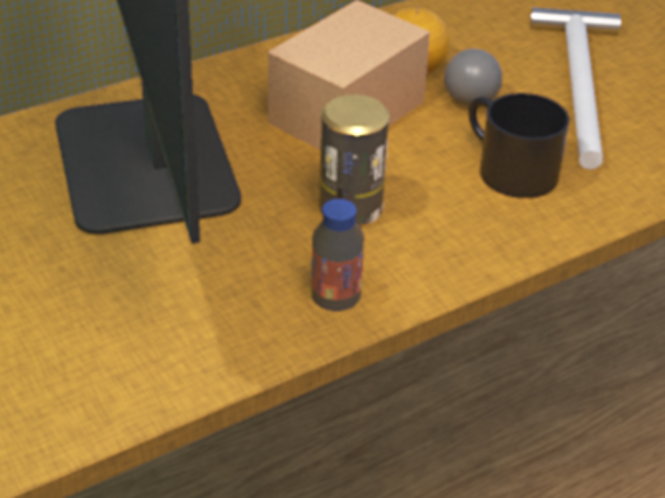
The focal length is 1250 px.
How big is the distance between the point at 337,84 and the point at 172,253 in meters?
0.25

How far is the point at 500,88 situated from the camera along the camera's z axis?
1.42m

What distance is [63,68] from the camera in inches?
69.70

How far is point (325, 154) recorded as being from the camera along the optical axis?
1219mm

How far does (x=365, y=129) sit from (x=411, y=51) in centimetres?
21.7

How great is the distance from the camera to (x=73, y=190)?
4.204ft

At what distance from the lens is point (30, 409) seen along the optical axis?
106.8cm

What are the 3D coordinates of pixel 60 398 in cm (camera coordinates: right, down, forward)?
(-23.2, 12.7, 107.8)

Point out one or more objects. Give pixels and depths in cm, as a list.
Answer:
- hammer (580, 70): 145.8 cm
- mug (517, 155): 127.4 cm
- monitor (157, 28): 101.3 cm
- can (353, 154): 120.0 cm

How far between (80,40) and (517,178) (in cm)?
75.0

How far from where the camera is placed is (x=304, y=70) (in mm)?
1315

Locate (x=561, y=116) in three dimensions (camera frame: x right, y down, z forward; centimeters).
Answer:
(24.1, -13.9, 130.6)

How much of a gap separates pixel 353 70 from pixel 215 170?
0.18 m

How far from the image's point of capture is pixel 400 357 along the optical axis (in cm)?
216.0

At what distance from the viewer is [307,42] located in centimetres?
135.5
